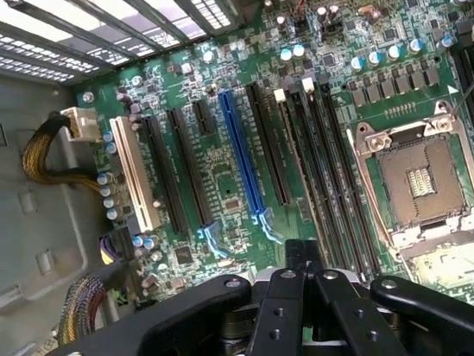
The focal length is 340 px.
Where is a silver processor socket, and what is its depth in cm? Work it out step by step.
Pixel: (421, 178)
Edge pixels: (404, 124), (439, 240)
Apparent size = √((439 - 404)² + (240 - 124)²) = 121 px
Actual size ≈ 8.4 cm
Distance = focal length · actual size / apparent size = 340 · 8.4 / 121 = 23.6 cm
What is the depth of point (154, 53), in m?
0.252
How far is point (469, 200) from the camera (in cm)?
23.5
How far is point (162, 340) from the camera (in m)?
0.081
